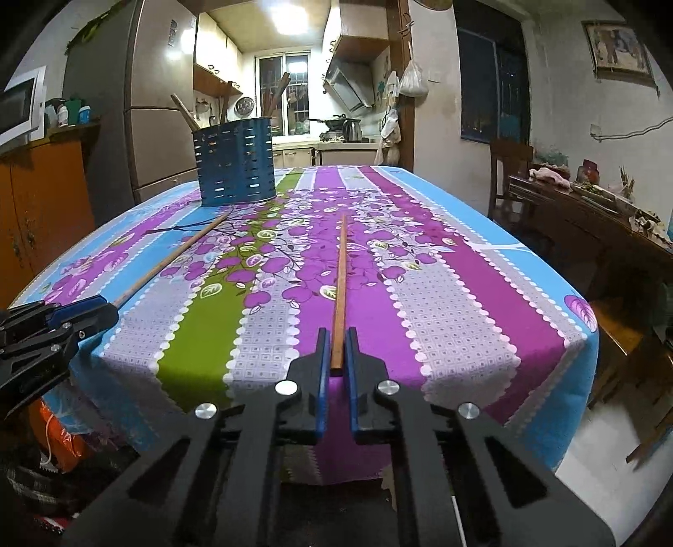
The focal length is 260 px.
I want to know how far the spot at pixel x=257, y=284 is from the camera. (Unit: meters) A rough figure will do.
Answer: Depth: 0.19 m.
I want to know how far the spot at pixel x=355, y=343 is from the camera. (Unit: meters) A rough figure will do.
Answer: Depth: 0.12 m.
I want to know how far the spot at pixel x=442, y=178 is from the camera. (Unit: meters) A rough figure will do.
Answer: Depth: 1.56 m.
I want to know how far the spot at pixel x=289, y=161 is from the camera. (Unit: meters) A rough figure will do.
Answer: Depth: 2.96 m.
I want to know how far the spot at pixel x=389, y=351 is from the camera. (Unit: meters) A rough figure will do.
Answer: Depth: 0.13 m.
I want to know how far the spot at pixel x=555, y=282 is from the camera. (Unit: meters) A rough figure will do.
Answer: Depth: 0.18 m.
